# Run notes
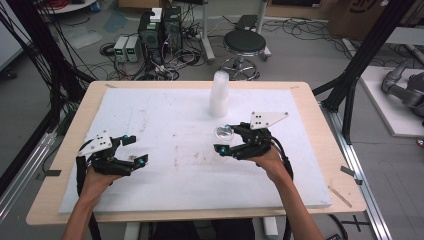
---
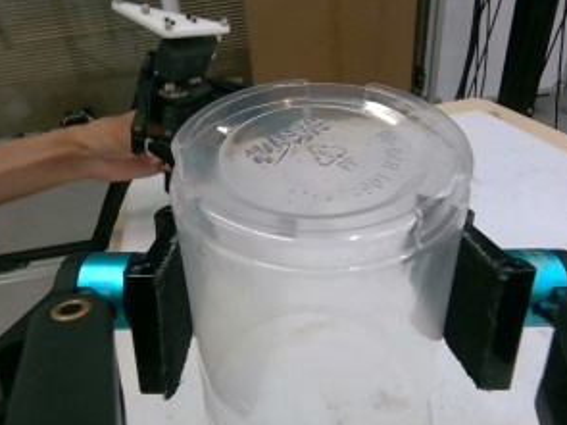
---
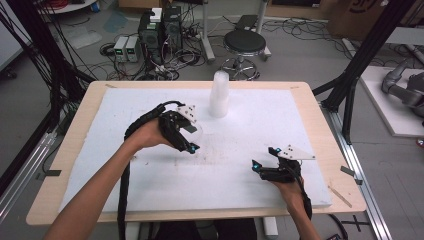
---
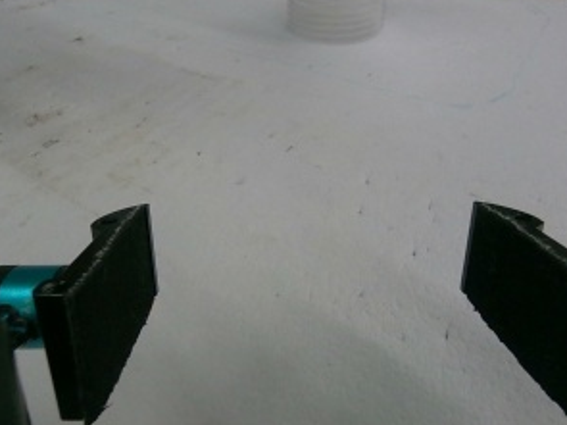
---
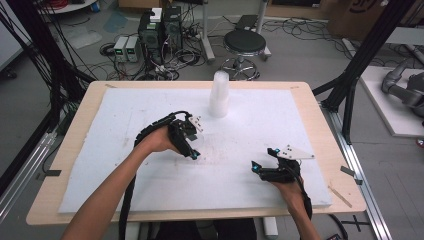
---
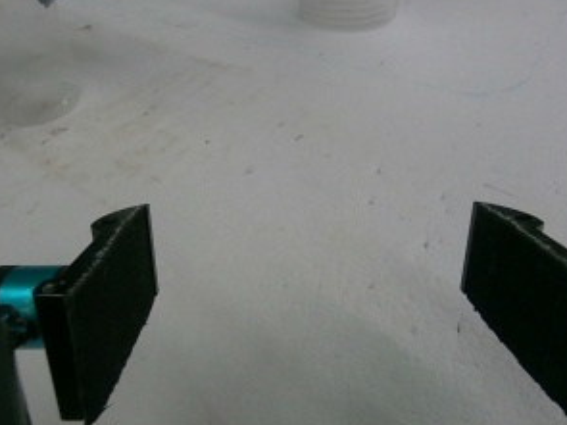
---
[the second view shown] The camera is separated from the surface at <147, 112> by 0.318 meters.
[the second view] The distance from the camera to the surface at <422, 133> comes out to 0.082 meters.
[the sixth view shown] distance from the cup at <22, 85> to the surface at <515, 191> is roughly 0.235 meters
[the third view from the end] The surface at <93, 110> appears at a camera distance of 0.237 meters.
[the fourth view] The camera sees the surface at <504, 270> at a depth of 0.087 meters.
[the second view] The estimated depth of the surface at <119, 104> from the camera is 2.369 meters.
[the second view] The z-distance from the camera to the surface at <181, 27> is 0.314 meters.
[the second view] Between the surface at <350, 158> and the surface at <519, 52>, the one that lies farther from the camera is the surface at <519, 52>.
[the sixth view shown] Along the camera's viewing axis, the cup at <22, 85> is 0.206 meters out.
